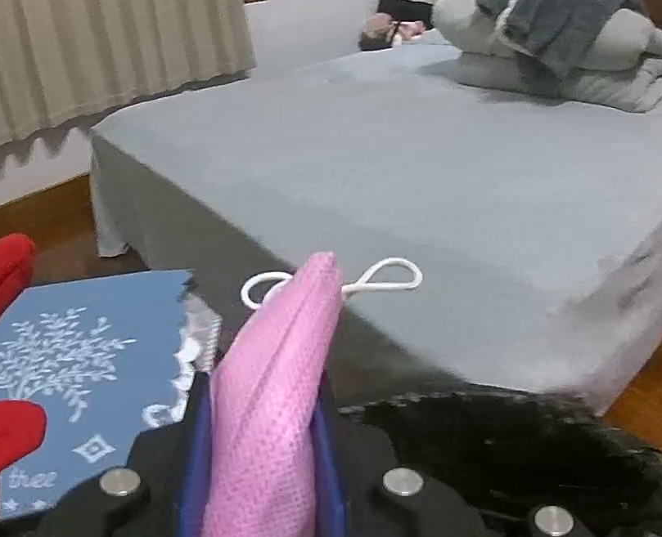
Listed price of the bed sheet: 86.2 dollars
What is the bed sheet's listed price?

86.2 dollars

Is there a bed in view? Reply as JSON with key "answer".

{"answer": "yes"}

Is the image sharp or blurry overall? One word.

Blurry

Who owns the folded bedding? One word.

Unknown

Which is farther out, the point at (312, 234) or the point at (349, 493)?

point at (312, 234)

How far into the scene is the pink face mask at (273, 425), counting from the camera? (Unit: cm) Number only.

9.8

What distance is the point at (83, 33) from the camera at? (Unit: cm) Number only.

183.1

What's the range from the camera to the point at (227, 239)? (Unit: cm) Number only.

87.7

